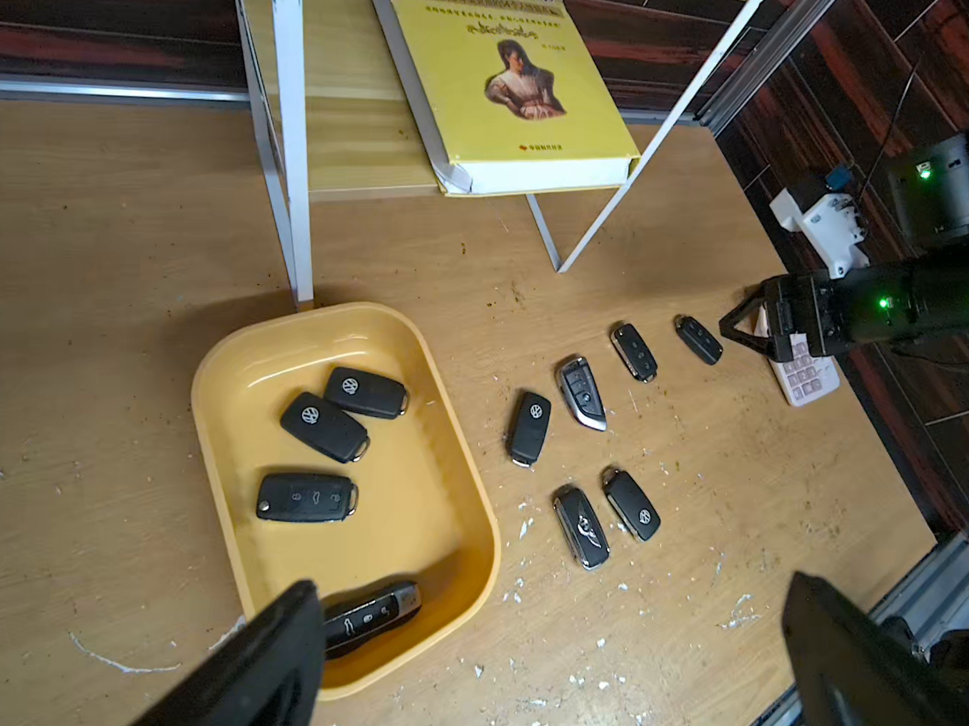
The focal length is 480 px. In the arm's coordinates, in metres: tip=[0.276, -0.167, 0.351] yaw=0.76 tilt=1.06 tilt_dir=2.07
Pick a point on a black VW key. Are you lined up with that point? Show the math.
Black VW key: pixel (300, 497)
Spot straight below the gripper: (363, 623)
Error right in the image ≈ -0.061 m
Error up in the image ≈ 0.078 m
Image right, in the arm's axes = (cos(yaw), sin(yaw)) = (cos(0.76), sin(0.76)) = (0.725, 0.689)
Image up, in the arm's axes = (-sin(yaw), cos(yaw)) = (-0.689, 0.725)
Move = error right * image right + error up * image up = -0.061 * (0.725, 0.689) + 0.078 * (-0.689, 0.725) = (-0.098, 0.015) m
Target = tip + move = (0.276, -0.167) + (-0.098, 0.015) = (0.178, -0.152) m
Distance to move = sqrt((-0.098)^2 + 0.015^2) = 0.099 m
Lined up (within 0.02 m)? 0.099 >= 0.02, so no
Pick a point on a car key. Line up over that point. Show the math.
Car key: pixel (314, 420)
Spot straight below the gripper: (363, 623)
Error right in the image ≈ -0.064 m
Error up in the image ≈ 0.135 m
Image right, in the arm's axes = (cos(yaw), sin(yaw)) = (cos(0.76), sin(0.76)) = (0.725, 0.689)
Image up, in the arm's axes = (-sin(yaw), cos(yaw)) = (-0.689, 0.725)
Move = error right * image right + error up * image up = -0.064 * (0.725, 0.689) + 0.135 * (-0.689, 0.725) = (-0.139, 0.054) m
Target = tip + move = (0.276, -0.167) + (-0.139, 0.054) = (0.137, -0.113) m
Distance to move = sqrt((-0.139)^2 + 0.054^2) = 0.149 m
Lined up to begin with (within 0.02 m)? 0.149 >= 0.02, so no
